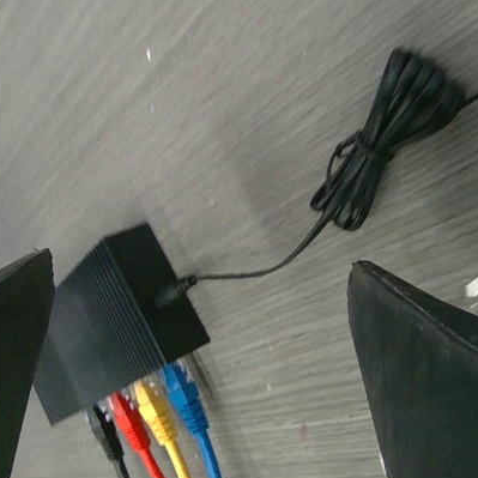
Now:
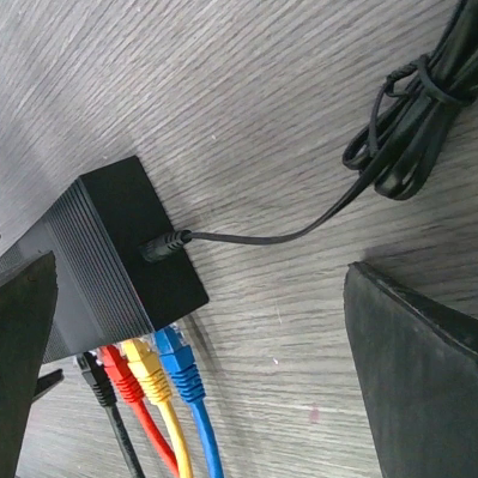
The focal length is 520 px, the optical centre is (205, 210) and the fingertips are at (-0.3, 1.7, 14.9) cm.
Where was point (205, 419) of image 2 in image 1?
[210, 450]
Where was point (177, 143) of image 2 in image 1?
[182, 208]
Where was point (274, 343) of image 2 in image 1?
[267, 370]
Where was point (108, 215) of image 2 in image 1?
[127, 268]
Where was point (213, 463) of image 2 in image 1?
out of view
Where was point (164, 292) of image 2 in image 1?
[173, 332]
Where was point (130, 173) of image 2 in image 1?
[143, 235]
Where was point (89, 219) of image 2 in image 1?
[110, 274]
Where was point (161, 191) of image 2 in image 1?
[168, 250]
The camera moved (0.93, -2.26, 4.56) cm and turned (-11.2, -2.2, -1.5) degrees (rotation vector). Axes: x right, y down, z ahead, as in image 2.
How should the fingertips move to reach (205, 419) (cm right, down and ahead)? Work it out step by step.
Match in image 1: (210, 450)
Lens distortion: small
Without the rotation = (210, 450) rotated by (11.2, 2.2, 1.5) degrees = (224, 336)
Shift in y = 336 - 419 = -83 px
Pixels from centre = 336 - 210 = 126 px
Depth = (focal length * move down - pixels from centre * move ahead) / shift = (520 * (-2.26) - 126 * 4.56) / (-83) = (-1175.2 - 574.56) / (-83) = -1749.76 / (-83) = 21.1 cm
Right of the camera = (x - centre x) * depth / focal length = (205 - 205) * 21.1 / 520 = 0.0 cm
Down from the camera = (y - centre y) * depth / focal length = (419 - 210) * 21.1 / 520 = 8.5 cm
Offset = (right, down, depth) - fingertips = (0.0, 8.5, 21.1) - (-0.3, 1.7, 14.9) = (0.3, 6.8, 6.2) cm
Between the fingers? no
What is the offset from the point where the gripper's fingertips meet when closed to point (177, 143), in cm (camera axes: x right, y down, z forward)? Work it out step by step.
Match in image 1: (182, 208)
Lens distortion: small
Without the rotation = (182, 208) rotated by (11.2, 2.2, 1.5) degrees = (203, 105)
Shift in y = 105 - 143 = -38 px
Pixels from centre = 105 - 210 = -105 px
Depth = (focal length * move down - pixels from centre * move ahead) / shift = (520 * (-2.26) - (-105) * 4.56) / (-38) = (-1175.2 - (-478.8)) / (-38) = -696.4 / (-38) = 18.3 cm
Right of the camera = (x - centre x) * depth / focal length = (177 - 205) * 18.3 / 520 = -1.0 cm
Down from the camera = (y - centre y) * depth / focal length = (143 - 210) * 18.3 / 520 = -2.4 cm
Offset = (right, down, depth) - fingertips = (-1.0, -2.4, 18.3) - (-0.3, 1.7, 14.9) = (-0.7, -4.1, 3.4) cm
Between the fingers? no
